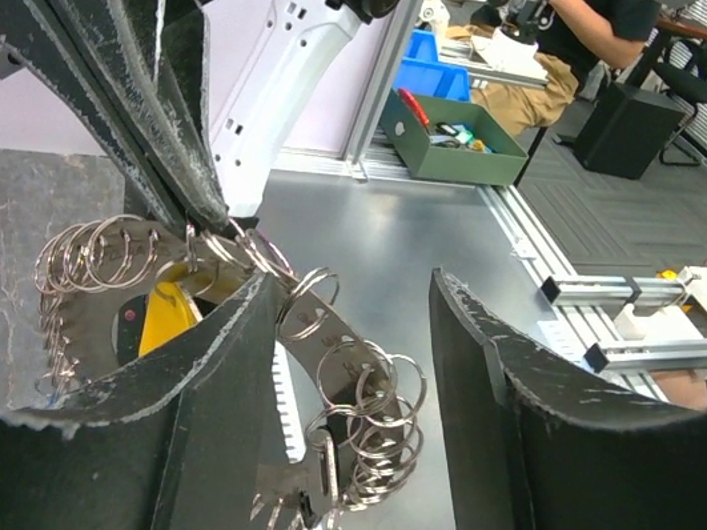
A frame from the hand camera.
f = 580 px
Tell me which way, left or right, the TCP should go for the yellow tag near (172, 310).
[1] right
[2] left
2

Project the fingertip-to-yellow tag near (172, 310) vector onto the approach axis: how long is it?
0.2 inches.

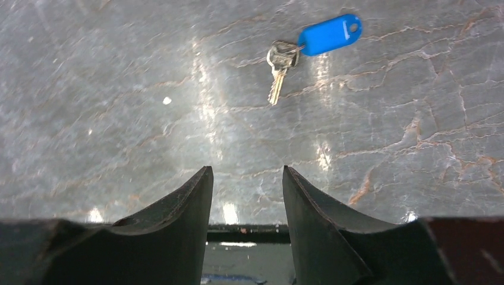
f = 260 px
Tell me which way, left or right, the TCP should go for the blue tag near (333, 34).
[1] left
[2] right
2

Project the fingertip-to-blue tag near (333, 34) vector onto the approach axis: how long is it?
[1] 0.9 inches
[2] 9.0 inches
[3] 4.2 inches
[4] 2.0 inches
3

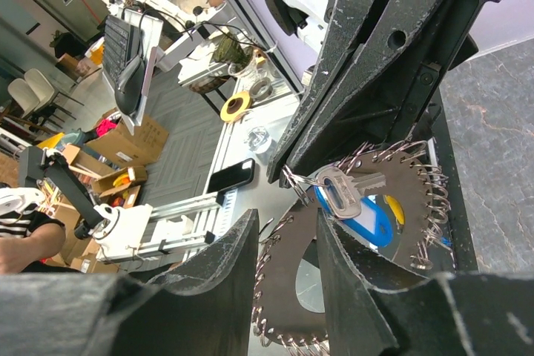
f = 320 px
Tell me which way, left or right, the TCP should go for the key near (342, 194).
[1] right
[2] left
1

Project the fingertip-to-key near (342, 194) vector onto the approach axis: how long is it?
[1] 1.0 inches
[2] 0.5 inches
2

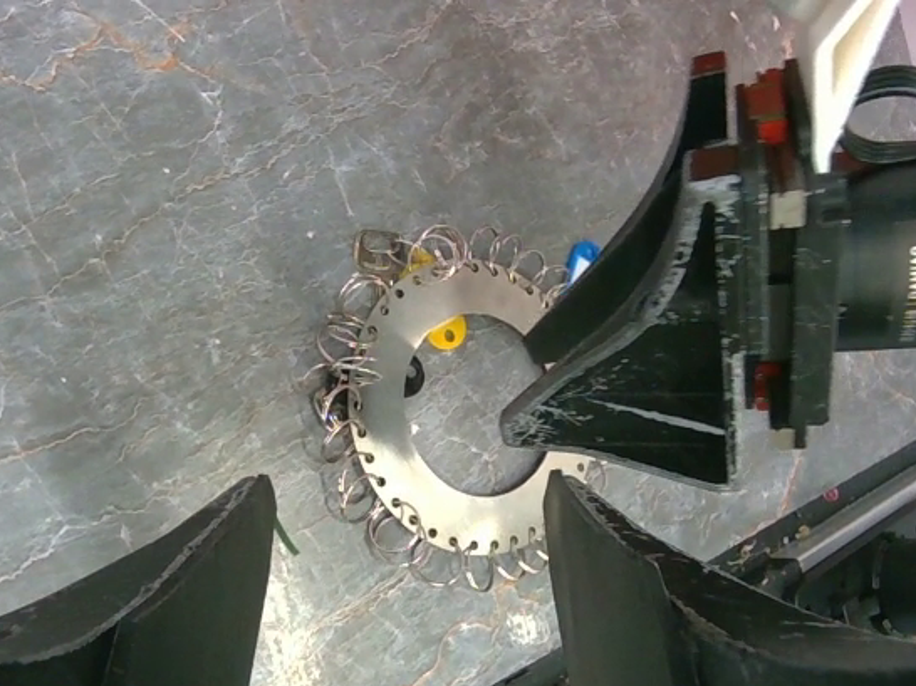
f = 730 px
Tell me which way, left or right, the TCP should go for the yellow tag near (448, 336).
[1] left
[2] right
2

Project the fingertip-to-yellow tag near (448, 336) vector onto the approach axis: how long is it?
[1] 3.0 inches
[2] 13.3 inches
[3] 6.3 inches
3

